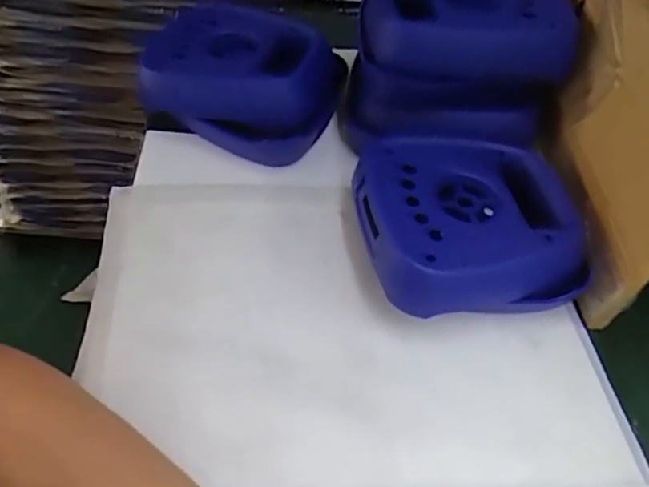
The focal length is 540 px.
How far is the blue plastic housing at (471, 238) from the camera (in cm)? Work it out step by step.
Opposite edges: (359, 226), (582, 226)
Actual size ≈ 18.8 cm
Size in the image = 582 − 359 = 223 px
Depth = focal length × actual size ÷ size in the image = 540 × 18.8 ÷ 223 = 45.5 cm
